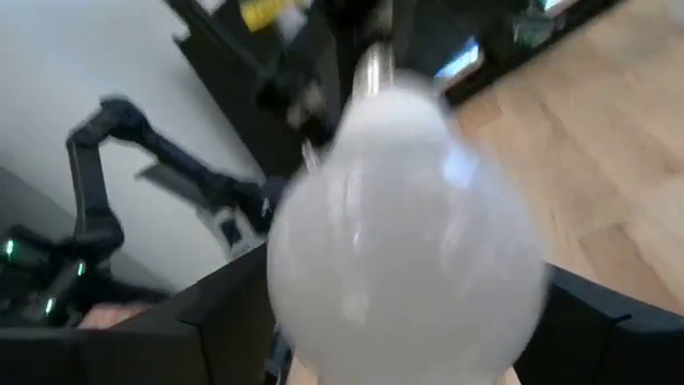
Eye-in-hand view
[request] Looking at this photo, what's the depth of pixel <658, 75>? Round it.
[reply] Pixel <658, 75> sits about 32 cm away.
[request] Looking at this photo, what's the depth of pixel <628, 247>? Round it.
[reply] Pixel <628, 247> sits about 23 cm away.
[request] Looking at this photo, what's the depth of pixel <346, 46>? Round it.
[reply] Pixel <346, 46> sits about 16 cm away.
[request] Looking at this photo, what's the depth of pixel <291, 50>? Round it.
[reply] Pixel <291, 50> sits about 17 cm away.
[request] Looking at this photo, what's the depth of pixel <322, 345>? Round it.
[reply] Pixel <322, 345> sits about 6 cm away.
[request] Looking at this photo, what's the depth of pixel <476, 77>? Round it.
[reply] Pixel <476, 77> sits about 57 cm away.
